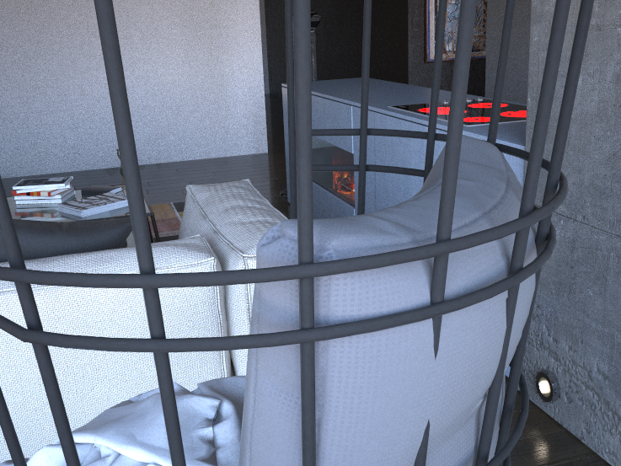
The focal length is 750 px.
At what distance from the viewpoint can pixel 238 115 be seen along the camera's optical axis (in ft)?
23.6

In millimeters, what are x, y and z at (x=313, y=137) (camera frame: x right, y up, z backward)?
(20, 583, -4588)

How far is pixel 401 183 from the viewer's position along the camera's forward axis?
11.0 feet

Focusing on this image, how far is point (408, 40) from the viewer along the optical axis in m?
7.52

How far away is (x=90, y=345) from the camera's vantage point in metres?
0.59

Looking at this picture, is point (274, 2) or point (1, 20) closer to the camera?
point (1, 20)

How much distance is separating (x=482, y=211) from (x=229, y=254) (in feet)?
4.81

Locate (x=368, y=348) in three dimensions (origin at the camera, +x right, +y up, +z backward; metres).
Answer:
(0.05, -0.10, -0.62)

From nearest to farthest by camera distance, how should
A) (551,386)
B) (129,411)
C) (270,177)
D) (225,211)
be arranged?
(129,411) → (551,386) → (225,211) → (270,177)

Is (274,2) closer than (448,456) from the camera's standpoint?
No

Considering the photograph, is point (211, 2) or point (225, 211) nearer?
point (225, 211)

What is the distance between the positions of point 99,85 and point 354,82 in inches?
114

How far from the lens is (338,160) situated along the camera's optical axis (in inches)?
165

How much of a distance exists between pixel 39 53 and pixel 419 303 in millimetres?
6604

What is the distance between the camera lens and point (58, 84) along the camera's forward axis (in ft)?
21.8

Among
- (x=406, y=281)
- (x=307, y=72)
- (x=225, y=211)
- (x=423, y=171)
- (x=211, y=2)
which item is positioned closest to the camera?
(x=307, y=72)

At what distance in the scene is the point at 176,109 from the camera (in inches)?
276

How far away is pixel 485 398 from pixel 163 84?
6507 millimetres

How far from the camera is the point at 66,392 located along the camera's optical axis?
6.40 ft

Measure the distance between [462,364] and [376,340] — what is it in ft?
0.36

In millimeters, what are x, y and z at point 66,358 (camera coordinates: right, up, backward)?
(-639, -328, -1937)

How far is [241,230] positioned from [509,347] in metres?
1.57

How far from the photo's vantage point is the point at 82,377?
77.0 inches
